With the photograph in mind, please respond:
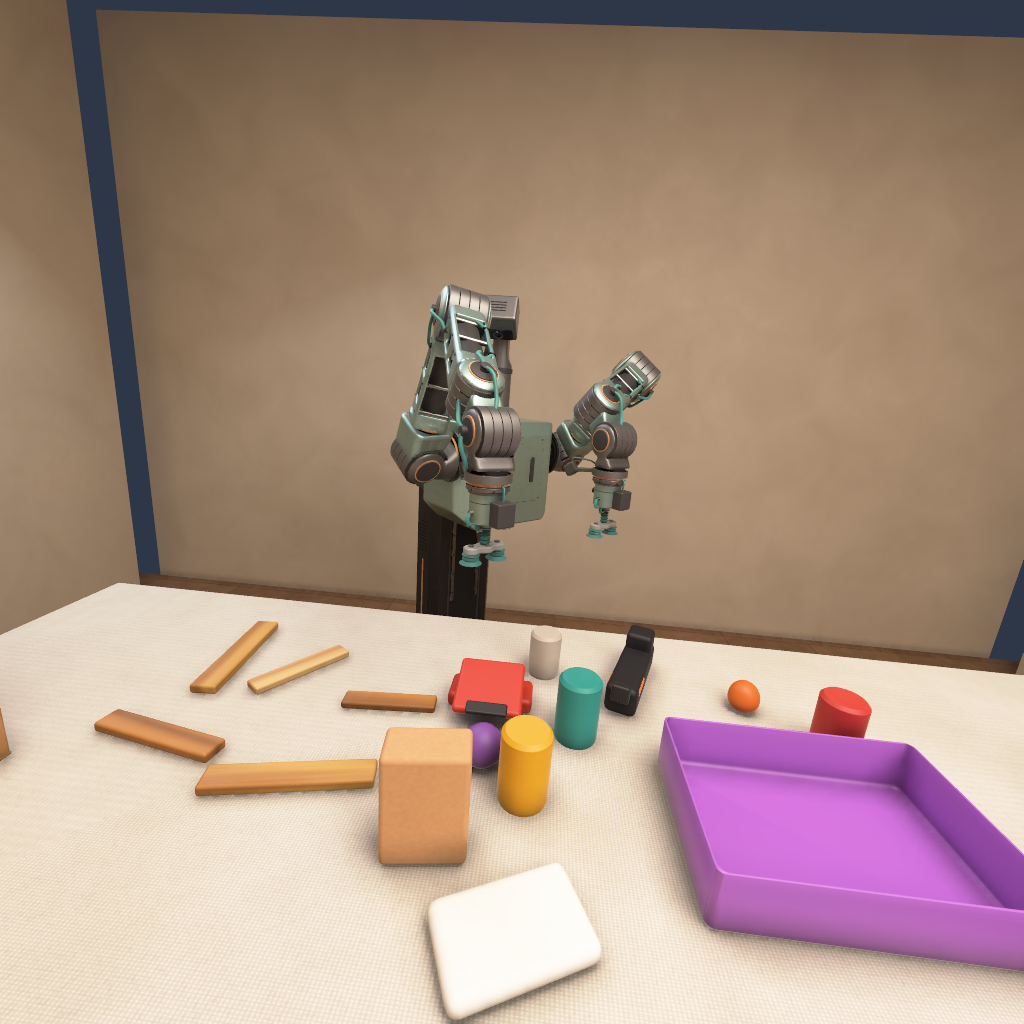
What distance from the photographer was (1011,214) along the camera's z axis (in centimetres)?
208.2

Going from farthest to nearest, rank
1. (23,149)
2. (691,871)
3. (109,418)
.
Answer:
(109,418) > (23,149) > (691,871)

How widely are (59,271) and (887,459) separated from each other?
3.84 m

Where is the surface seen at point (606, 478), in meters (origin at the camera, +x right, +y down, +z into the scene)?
(0.180, -0.064, 0.923)

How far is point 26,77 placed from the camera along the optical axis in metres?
1.87

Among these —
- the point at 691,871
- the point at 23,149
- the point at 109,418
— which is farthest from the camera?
the point at 109,418

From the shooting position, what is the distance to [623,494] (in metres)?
0.92

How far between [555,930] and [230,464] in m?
2.78

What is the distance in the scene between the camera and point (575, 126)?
2128 mm

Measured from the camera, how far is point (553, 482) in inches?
99.12

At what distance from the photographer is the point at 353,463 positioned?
2577 millimetres

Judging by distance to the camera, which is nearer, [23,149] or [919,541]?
[23,149]

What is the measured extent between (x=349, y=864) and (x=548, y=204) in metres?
2.48

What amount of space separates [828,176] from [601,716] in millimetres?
2546

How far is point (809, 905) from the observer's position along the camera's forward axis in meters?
0.44

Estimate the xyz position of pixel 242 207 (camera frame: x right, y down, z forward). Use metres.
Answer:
(-1.287, -1.454, 2.314)

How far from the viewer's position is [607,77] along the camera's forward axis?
2.08 m

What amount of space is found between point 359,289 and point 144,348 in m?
1.20

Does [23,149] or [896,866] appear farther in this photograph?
[23,149]

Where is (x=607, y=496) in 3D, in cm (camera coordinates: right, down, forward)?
(18.4, -3.0, 93.5)

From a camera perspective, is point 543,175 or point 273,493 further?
point 273,493

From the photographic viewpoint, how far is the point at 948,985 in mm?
426

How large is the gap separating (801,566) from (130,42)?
403.6cm
